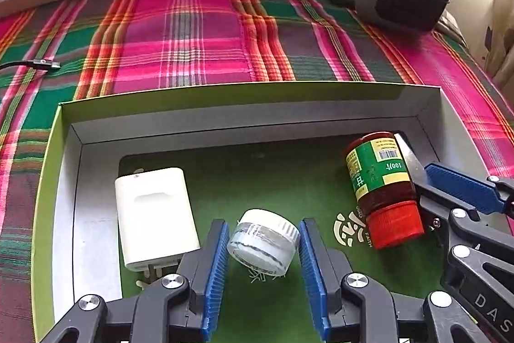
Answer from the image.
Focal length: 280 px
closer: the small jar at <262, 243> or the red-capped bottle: small jar
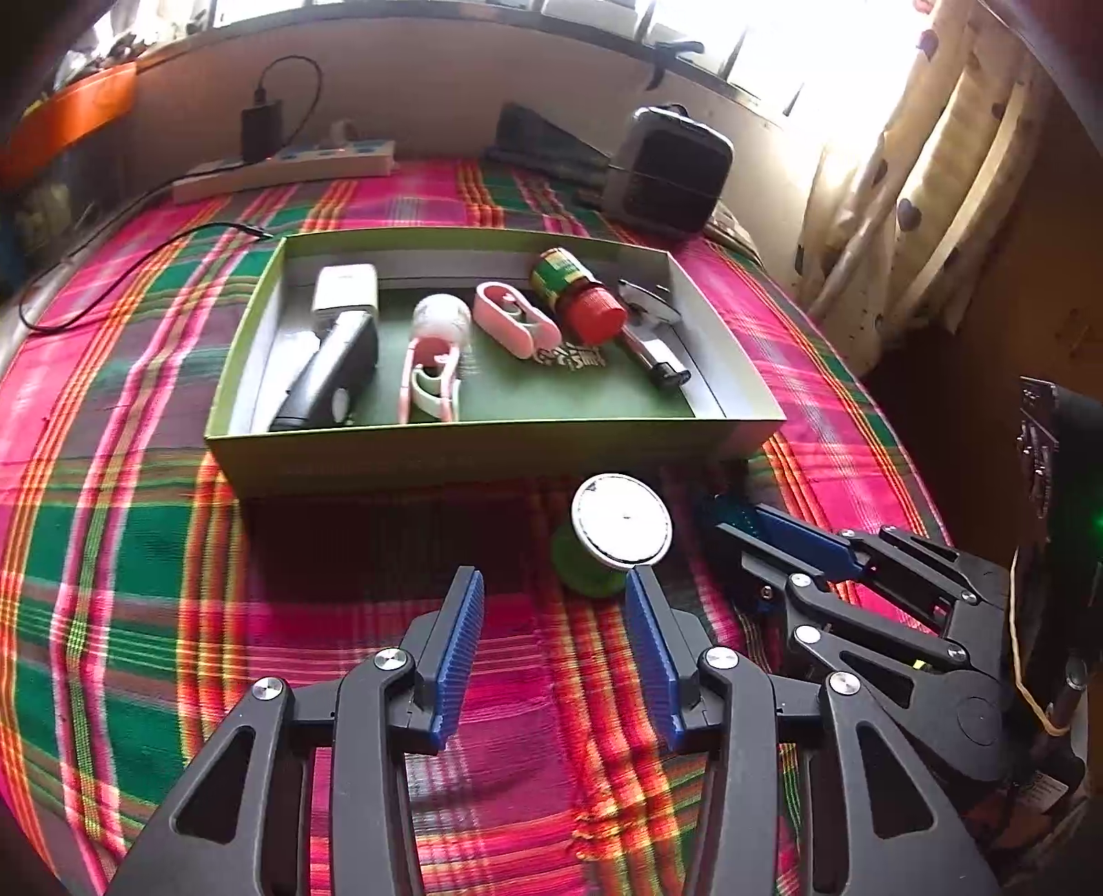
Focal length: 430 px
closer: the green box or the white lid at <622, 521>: white lid
